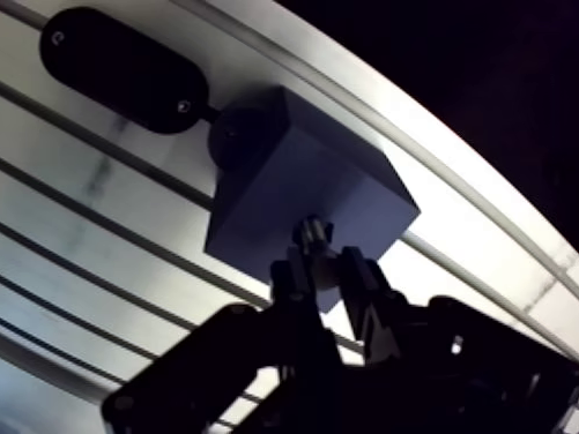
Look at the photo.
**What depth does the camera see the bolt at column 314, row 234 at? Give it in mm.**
191mm

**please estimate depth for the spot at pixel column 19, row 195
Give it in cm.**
25.9cm

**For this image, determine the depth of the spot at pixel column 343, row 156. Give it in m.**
0.189m

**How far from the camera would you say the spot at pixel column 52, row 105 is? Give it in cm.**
23.2cm

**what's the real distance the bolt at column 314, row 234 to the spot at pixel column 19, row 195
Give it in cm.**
20.5cm

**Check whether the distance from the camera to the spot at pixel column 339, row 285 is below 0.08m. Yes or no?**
no

